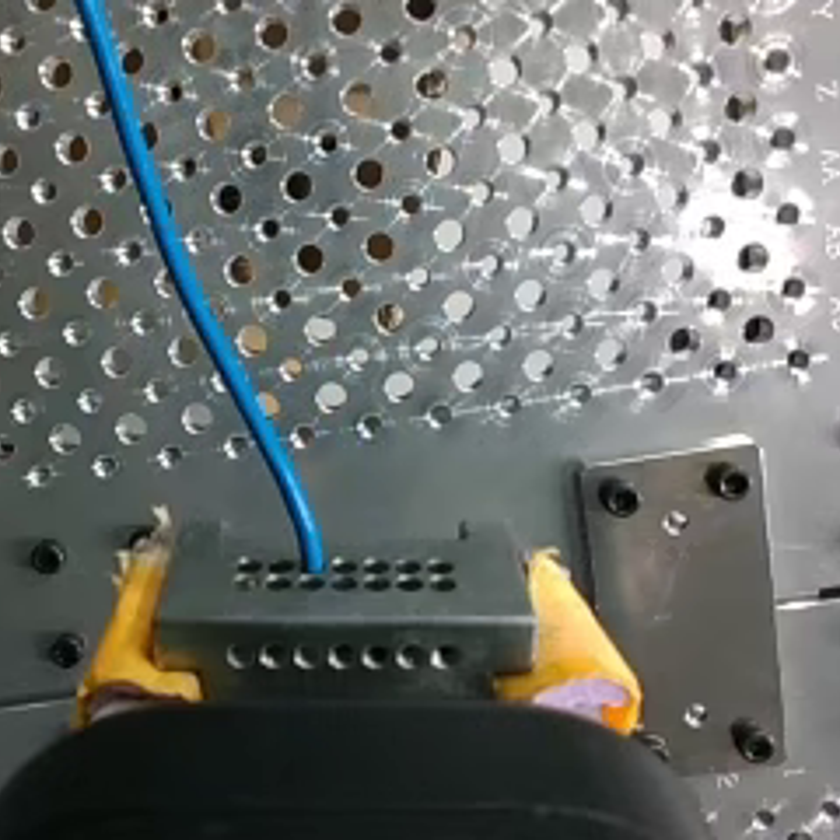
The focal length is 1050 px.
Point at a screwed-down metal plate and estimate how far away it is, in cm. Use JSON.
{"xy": [673, 502], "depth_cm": 30.1}
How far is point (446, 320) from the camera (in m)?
0.30
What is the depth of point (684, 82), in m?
0.28
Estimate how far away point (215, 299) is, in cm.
30.0
